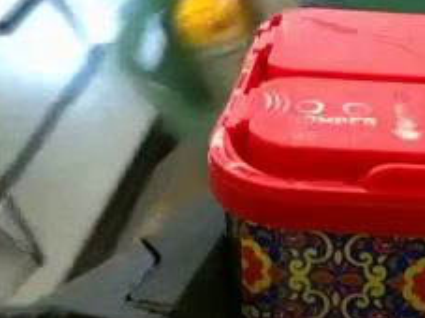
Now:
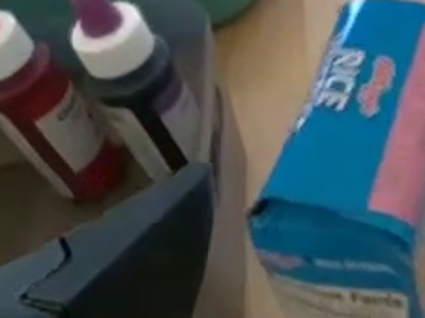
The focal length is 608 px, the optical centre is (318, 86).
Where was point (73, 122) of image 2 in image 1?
hidden
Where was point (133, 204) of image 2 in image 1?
on the gripper
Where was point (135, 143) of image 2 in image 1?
hidden
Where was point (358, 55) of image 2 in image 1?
out of view
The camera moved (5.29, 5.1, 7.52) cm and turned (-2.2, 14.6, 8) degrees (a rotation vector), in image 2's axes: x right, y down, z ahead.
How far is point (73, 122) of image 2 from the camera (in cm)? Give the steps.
Match in image 1: hidden, so can't triangulate
Depth by eye ≈ 26.5 cm
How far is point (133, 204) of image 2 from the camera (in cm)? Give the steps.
Match in image 1: it moves with the camera, so can't triangulate
Depth by eye ≈ 8.7 cm
